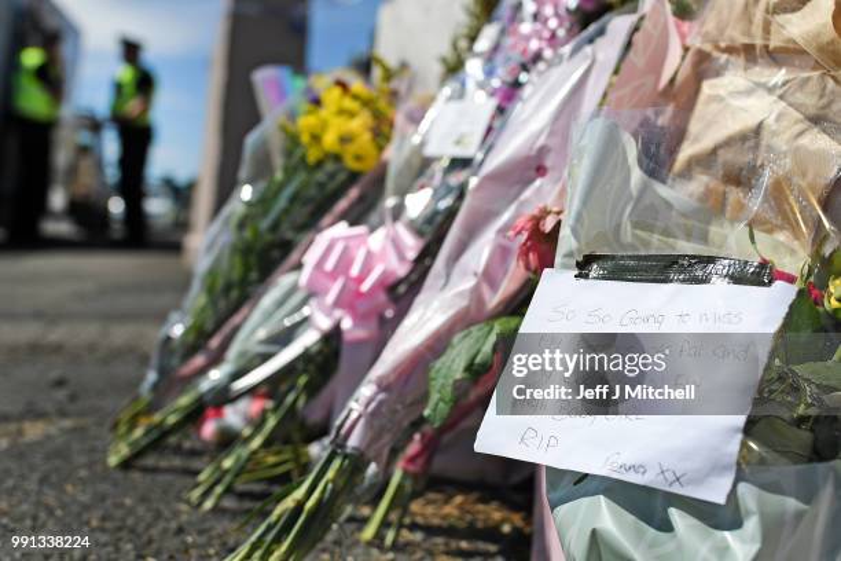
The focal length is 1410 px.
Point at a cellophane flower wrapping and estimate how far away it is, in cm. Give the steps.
Pixel: (485, 238)
Endpoints: (362, 453), (621, 15)
Span in the image = √((621 - 362)² + (453 - 15)²) = 509 px
True span ≈ 42.9 cm
Depth = focal length · true span / span in the image = 1410 · 42.9 / 509 = 118.8 cm
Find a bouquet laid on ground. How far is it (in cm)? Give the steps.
Pixel: (265, 230)
Endpoints: (109, 461), (367, 87)
Span in the image = √((367 - 109)² + (461 - 87)²) = 454 px
True span ≈ 51.5 cm
Depth = focal length · true span / span in the image = 1410 · 51.5 / 454 = 159.9 cm
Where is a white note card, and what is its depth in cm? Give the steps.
Pixel: (638, 435)
Endpoints: (478, 451), (792, 286)
Span in the image = √((792 - 478)² + (451 - 286)²) = 355 px
True span ≈ 24.0 cm
Depth = focal length · true span / span in the image = 1410 · 24.0 / 355 = 95.3 cm
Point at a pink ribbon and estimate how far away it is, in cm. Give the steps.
Pixel: (356, 275)
Endpoints: (318, 327), (396, 223)
Span in the image = √((396 - 318)² + (327 - 223)²) = 130 px
True span ≈ 12.6 cm
Depth = focal length · true span / span in the image = 1410 · 12.6 / 130 = 136.7 cm
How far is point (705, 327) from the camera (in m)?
0.95
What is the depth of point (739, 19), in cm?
110.5
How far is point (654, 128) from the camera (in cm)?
106.5
